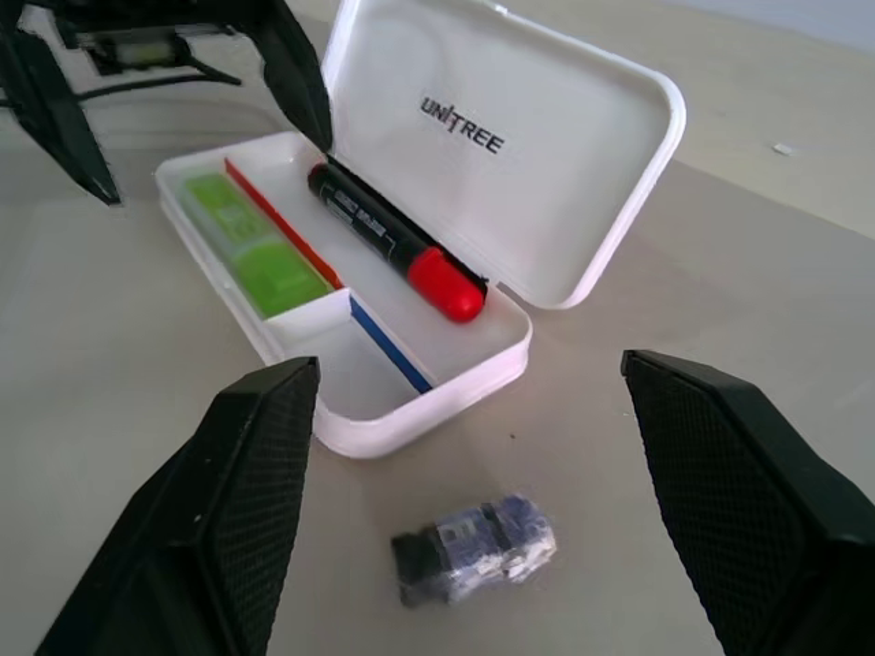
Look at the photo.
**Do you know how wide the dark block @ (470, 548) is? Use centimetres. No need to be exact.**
For the dark block @ (470, 548), the width is 2 centimetres.

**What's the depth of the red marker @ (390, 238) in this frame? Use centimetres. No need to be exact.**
In camera coordinates, the red marker @ (390, 238) has a depth of 24 centimetres.

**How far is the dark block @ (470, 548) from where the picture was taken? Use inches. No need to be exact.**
The estimated depth of the dark block @ (470, 548) from the camera is 6 inches.

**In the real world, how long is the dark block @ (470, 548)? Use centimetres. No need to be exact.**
The estimated length of the dark block @ (470, 548) is 4 centimetres.

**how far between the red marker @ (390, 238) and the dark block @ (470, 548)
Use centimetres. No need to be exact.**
Straight-line distance, the red marker @ (390, 238) to the dark block @ (470, 548): 14 centimetres.

